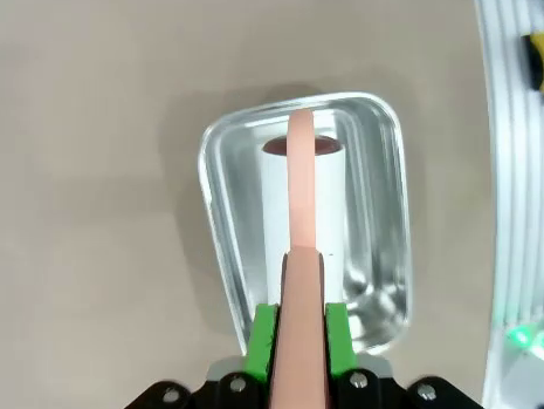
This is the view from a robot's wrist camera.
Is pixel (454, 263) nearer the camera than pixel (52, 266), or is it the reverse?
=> pixel (52, 266)
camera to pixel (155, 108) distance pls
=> approx. 28.3 centimeters
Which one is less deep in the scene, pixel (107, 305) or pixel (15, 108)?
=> pixel (15, 108)
